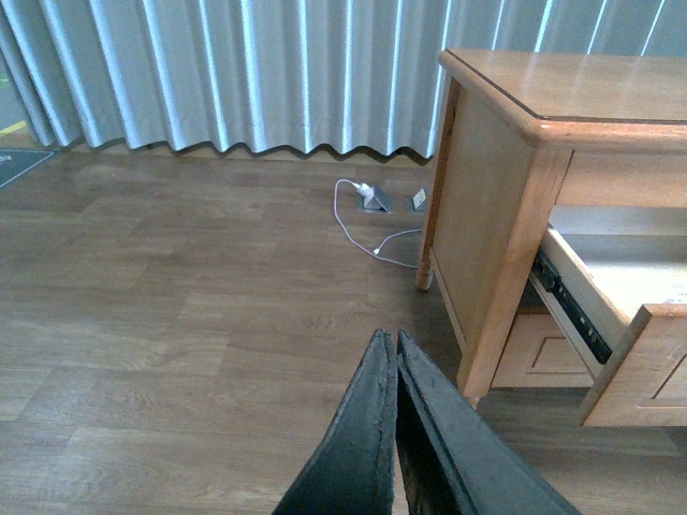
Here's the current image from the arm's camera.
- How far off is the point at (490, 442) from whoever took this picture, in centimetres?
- In camera coordinates, the point at (490, 442) has a depth of 6.7 cm.
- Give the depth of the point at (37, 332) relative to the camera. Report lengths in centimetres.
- Along the camera's viewing axis, the point at (37, 332) is 86.6 cm out.
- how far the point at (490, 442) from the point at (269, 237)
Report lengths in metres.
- In the real scene, the point at (490, 442) and the point at (269, 237) are separated by 1.151 m, point to point.
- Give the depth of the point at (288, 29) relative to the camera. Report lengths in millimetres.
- The point at (288, 29) is at a depth of 1403 mm.
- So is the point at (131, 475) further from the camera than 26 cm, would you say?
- yes
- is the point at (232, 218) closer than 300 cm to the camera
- yes
